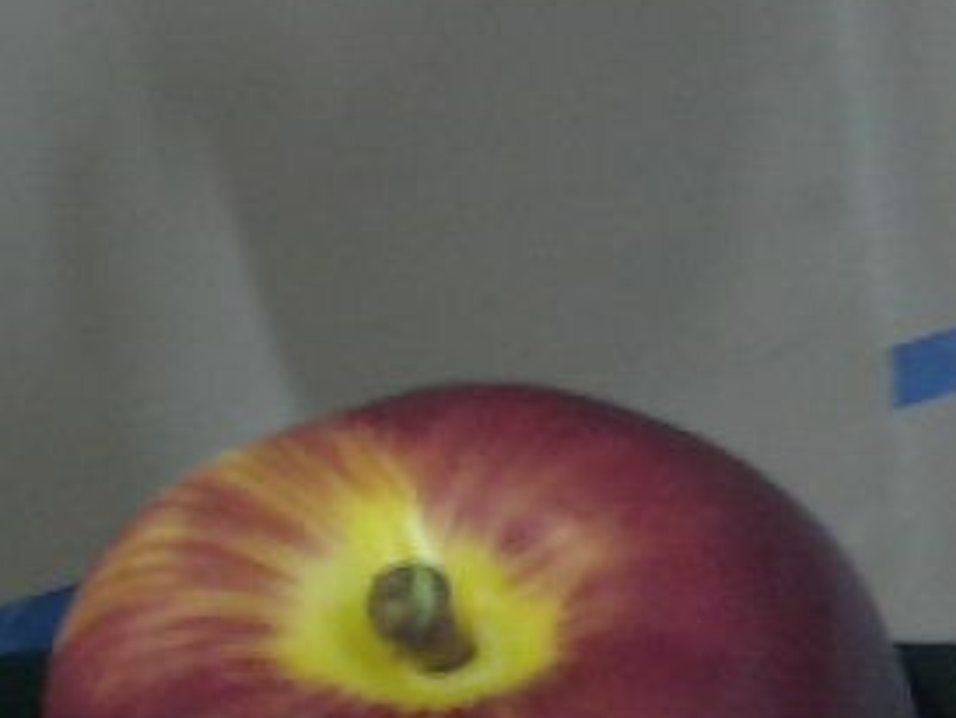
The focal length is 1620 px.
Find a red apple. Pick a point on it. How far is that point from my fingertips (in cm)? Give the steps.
Where the fingertips would meet: at (468, 708), depth ~ 16.0 cm
Red apple: at (467, 670), depth ~ 13.5 cm
Ahead = object depth - fingertip depth = 13.5 - 16.0 = -2.5 cm
Right of the fingertips ~ -0.2 cm
Down from the fingertips ~ -1.2 cm
Total distance = sqrt(ahead**2 + right**2 + down**2) = sqrt((-2.5)**2 + (-0.2)**2 + (-1.2)**2) = 2.8 cm
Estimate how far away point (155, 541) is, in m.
0.151
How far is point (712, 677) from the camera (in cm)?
13.2
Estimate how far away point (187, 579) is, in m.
0.146
